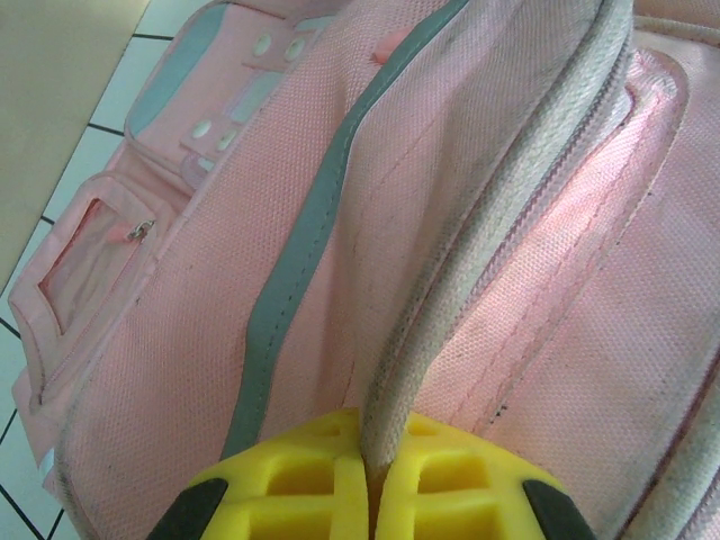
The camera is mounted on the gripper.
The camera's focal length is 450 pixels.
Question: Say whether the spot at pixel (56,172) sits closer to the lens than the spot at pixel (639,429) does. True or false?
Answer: False.

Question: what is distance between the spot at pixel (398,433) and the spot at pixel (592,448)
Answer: About 1.7 in.

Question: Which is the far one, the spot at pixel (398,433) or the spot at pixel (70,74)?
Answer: The spot at pixel (70,74) lies farther out.

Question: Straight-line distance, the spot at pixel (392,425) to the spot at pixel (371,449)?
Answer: Looks like 0.2 in.

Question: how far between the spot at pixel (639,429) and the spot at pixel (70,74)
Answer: I get 19.6 in.

